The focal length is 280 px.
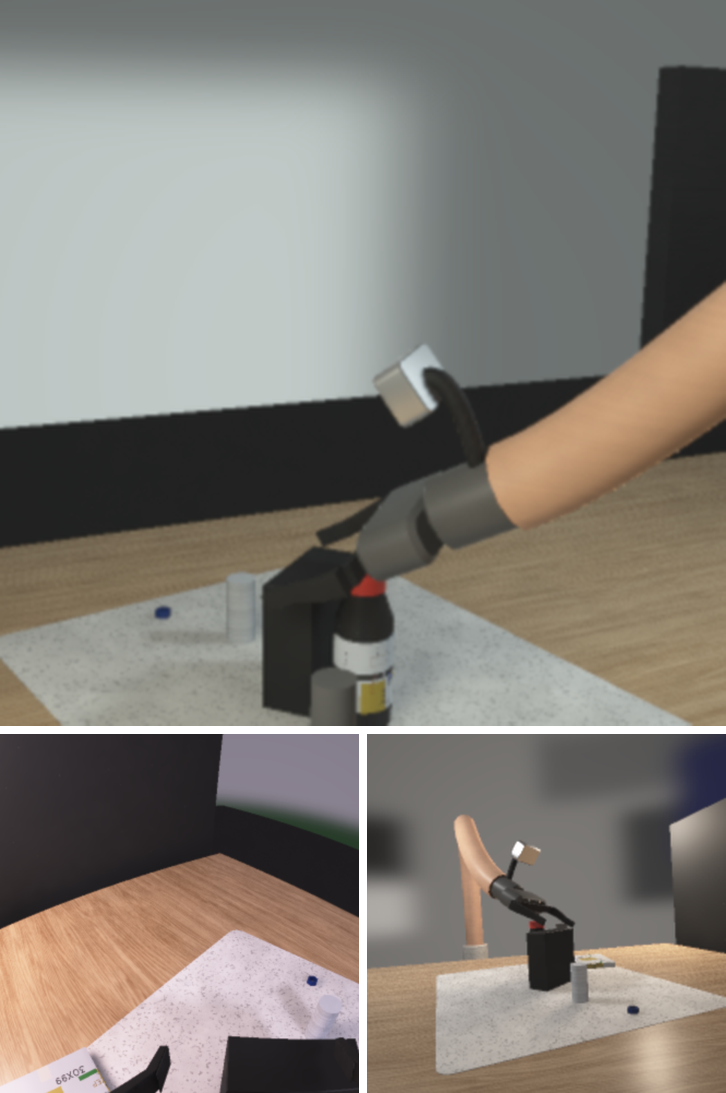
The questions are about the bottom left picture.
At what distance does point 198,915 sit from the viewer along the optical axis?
464mm

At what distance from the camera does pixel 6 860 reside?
0.44m

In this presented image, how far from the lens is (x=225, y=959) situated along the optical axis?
1.217 feet

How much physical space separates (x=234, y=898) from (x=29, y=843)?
0.39 metres

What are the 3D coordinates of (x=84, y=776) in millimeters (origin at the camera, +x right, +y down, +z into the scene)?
(-182, -245, 464)

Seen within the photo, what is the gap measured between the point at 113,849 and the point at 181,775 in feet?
0.72

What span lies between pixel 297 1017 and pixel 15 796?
1.739 feet

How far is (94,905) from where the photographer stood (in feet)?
1.64

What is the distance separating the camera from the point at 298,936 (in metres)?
0.41

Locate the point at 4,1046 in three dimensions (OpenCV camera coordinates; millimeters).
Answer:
(-202, 138, 254)

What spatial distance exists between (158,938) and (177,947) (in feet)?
0.11

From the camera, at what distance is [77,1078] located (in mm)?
219

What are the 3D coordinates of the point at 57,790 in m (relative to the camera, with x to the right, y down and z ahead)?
(-0.224, -0.215, 0.445)

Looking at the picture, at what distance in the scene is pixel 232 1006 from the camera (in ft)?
0.99

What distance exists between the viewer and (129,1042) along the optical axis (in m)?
0.27

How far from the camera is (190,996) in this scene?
318 millimetres
